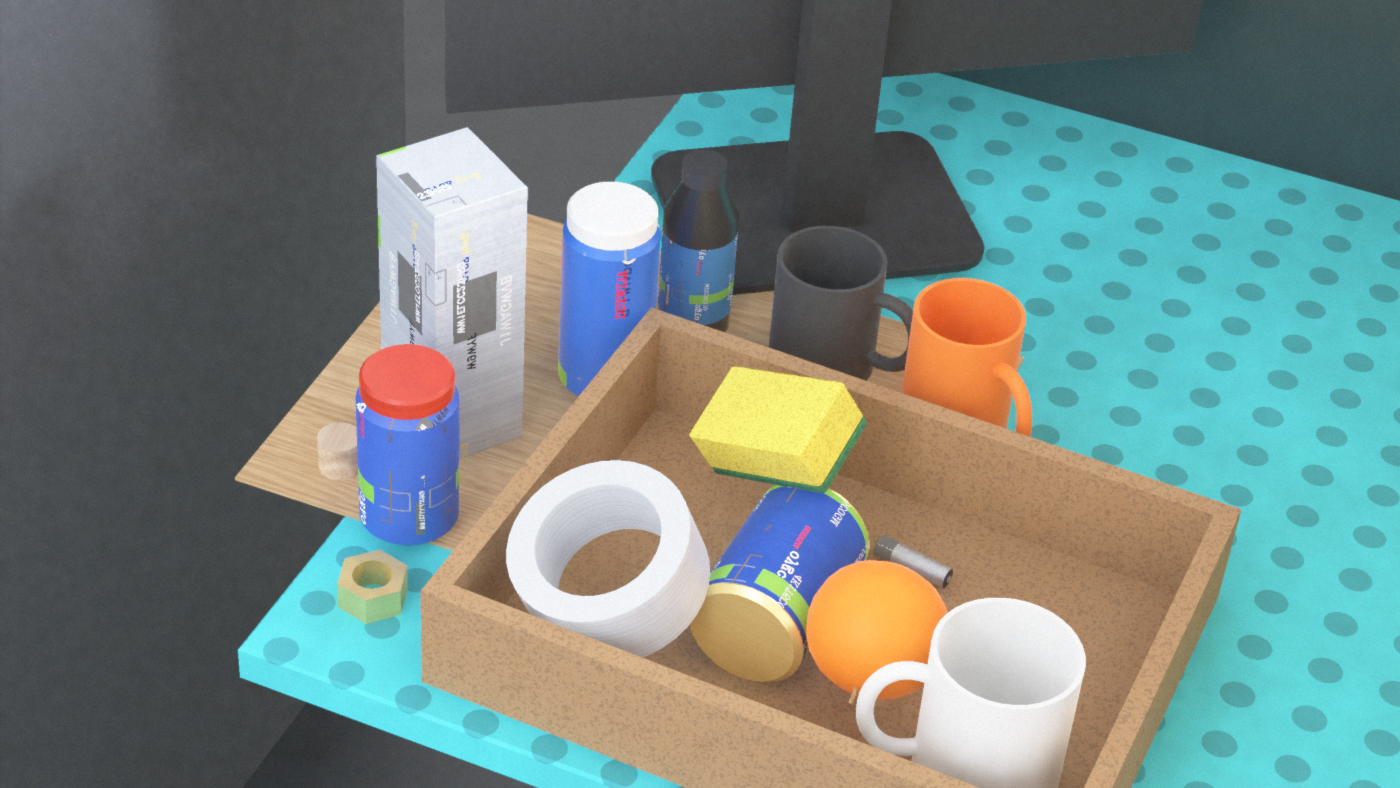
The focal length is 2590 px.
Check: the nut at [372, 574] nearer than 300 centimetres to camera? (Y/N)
Y
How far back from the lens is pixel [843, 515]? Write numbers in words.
one hundred fifty-five centimetres
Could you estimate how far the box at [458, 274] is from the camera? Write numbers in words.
one hundred fifty-eight centimetres
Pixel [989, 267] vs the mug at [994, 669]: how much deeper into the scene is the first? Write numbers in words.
thirty-nine centimetres
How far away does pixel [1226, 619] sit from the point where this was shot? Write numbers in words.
one hundred sixty-one centimetres
